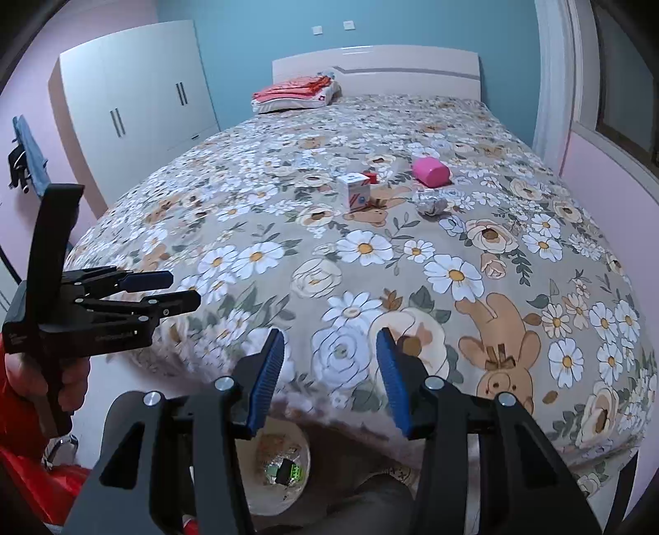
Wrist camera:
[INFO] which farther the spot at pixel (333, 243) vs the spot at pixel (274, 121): The spot at pixel (274, 121).
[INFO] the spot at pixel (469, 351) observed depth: 22 cm.
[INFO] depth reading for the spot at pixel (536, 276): 26 cm.
